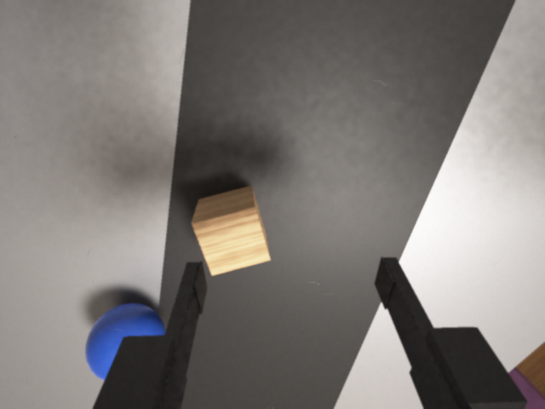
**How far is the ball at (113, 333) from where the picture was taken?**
0.21 m.

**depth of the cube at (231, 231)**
0.19 m.

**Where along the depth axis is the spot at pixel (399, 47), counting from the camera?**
0.20 m.

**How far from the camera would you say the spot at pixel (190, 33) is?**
0.18 m.

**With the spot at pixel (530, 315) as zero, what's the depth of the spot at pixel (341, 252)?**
-0.06 m.

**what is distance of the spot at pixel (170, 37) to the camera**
0.18 m.

